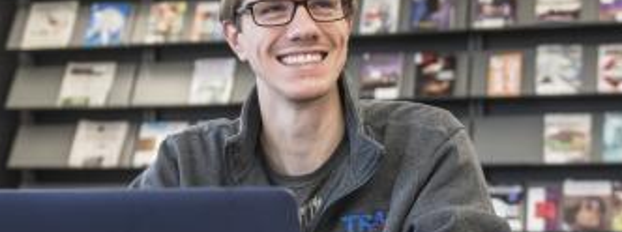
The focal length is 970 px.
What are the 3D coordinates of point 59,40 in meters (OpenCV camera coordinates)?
(-1.20, -0.36, 4.60)

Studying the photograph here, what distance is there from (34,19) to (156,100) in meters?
0.77

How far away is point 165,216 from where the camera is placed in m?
0.80

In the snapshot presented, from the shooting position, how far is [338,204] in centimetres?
147

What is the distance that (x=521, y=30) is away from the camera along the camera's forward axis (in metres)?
4.20

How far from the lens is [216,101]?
4.35m

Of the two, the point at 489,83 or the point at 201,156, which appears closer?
the point at 201,156

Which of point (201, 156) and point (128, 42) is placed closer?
point (201, 156)

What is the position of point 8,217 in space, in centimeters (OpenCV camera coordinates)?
(-27, 9, 85)

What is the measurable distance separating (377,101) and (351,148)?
0.14 metres

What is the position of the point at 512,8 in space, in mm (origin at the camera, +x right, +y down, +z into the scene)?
(847, -453, 4114)

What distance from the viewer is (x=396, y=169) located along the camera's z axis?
1.49m

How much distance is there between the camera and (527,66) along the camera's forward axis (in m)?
4.18

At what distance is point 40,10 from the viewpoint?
471 cm

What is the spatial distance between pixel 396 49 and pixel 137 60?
1.28m

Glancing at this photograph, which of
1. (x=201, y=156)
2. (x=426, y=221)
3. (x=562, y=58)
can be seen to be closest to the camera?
(x=426, y=221)

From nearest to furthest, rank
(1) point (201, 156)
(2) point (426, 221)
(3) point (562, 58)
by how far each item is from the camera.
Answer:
(2) point (426, 221) < (1) point (201, 156) < (3) point (562, 58)

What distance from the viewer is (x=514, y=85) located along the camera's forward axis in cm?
412

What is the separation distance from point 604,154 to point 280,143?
274 cm

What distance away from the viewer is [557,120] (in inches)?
162

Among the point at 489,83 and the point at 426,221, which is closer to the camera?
the point at 426,221

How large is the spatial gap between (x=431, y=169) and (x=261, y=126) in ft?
1.04

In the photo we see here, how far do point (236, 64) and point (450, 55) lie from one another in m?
0.97
